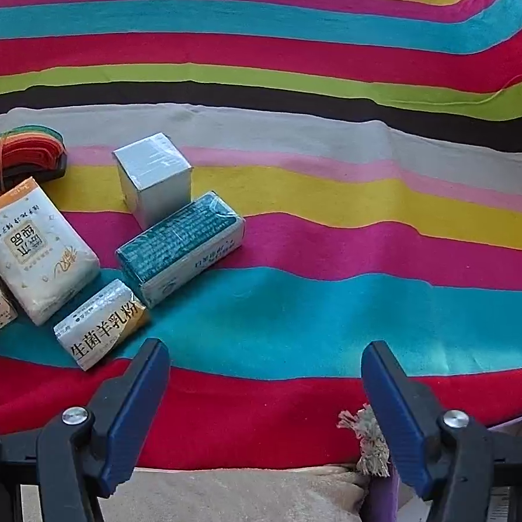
By true physical size, the smaller of the milk-powder packet and the teal pack is the milk-powder packet.
Horizontally in the image, the cloth tassel is, relative to the teal pack, to the right.
Moving the cloth tassel over to the milk-powder packet requires a horizontal shift in the frame to the left.
The answer for where the cloth tassel is vertically in the image relative to the teal pack is down.
Along the image's vertical axis, the milk-powder packet is displaced from the cloth tassel in this direction: up.
